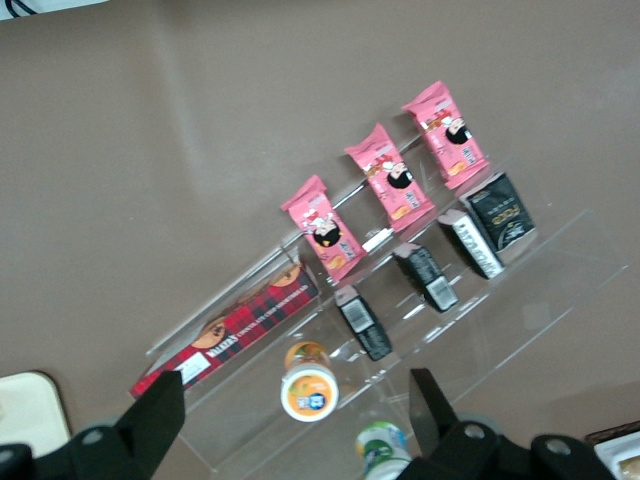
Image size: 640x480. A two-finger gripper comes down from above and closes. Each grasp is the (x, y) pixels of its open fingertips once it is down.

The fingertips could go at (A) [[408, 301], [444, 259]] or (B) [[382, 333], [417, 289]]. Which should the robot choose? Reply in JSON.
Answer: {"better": "A", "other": "finger_hits_object"}

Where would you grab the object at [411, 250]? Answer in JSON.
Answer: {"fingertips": [[402, 287], [441, 261]]}

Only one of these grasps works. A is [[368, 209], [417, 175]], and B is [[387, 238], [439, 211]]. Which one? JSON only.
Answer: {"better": "A", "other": "off_balance"}

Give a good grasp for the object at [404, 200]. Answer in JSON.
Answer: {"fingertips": [[362, 194], [407, 164]]}

